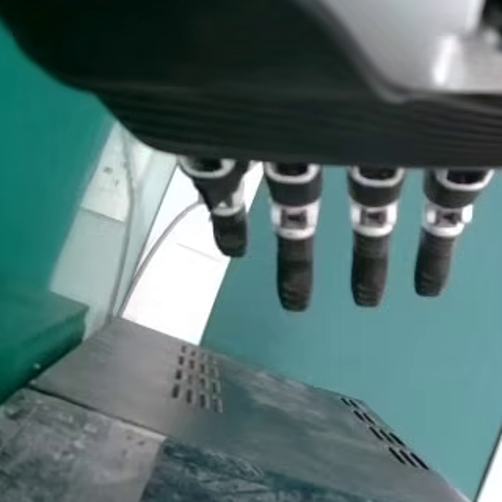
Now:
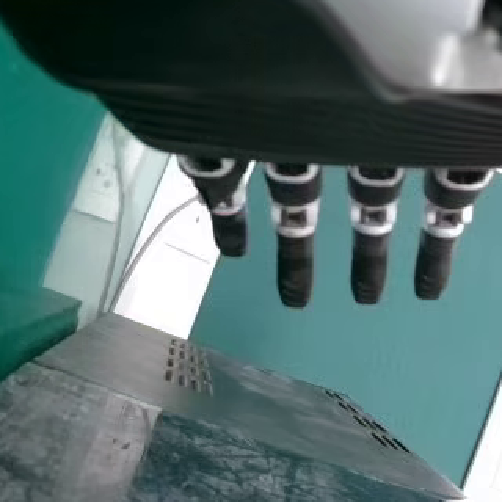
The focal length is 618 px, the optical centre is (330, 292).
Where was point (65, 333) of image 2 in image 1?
[70, 343]
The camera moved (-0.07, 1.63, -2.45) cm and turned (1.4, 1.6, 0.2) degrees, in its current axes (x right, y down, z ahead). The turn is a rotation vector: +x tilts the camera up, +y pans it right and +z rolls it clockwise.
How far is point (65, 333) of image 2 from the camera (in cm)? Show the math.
Match in image 1: (70, 343)
Lens distortion: too large to triangulate
Depth ≈ 42.2 cm
